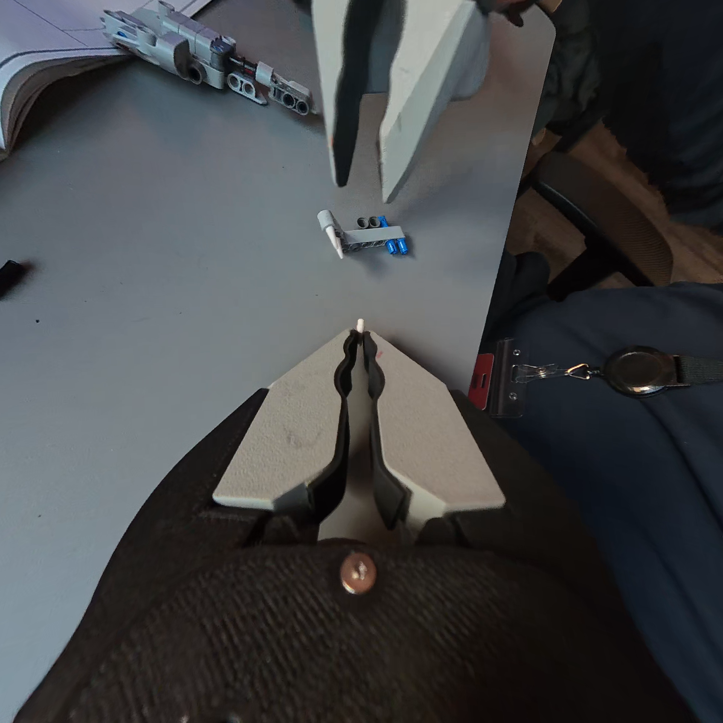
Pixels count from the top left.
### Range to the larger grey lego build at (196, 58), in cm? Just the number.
16.2

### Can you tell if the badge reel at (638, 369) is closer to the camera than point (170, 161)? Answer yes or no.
No.

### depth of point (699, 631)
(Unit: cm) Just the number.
14.9

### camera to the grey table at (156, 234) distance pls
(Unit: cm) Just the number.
14.1

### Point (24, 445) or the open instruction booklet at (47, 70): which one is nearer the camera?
point (24, 445)

